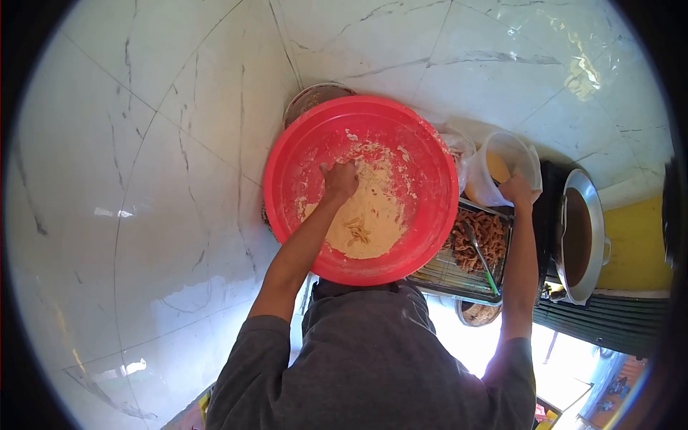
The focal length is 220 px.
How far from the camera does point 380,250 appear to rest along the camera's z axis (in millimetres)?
566

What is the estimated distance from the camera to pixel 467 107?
442 millimetres

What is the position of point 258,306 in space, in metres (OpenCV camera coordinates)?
(-0.124, 0.140, 0.286)

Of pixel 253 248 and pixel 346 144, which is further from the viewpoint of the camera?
pixel 346 144

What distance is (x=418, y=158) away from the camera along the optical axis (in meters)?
0.561

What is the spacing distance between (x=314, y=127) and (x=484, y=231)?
549mm

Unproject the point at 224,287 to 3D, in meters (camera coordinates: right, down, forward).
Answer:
(-0.250, 0.159, 0.396)

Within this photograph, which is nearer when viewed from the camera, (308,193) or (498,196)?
(498,196)

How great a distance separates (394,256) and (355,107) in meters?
0.381

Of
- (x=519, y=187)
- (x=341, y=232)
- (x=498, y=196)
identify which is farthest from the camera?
(x=341, y=232)

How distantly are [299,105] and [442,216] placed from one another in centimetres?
44.9

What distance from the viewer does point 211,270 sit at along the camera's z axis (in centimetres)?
34.8

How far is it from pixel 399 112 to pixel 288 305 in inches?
18.70

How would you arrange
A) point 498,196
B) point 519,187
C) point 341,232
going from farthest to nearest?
point 341,232 > point 498,196 > point 519,187

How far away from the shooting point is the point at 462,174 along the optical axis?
0.532m

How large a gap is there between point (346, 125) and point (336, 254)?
0.347 m

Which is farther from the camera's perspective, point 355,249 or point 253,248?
point 355,249

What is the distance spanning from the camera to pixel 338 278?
0.452m

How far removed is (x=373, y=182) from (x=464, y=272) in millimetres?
393

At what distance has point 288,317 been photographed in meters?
0.280

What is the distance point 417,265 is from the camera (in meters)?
0.440

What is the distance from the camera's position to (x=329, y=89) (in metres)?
0.509

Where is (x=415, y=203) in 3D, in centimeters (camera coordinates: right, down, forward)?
(20.3, -2.4, 59.2)
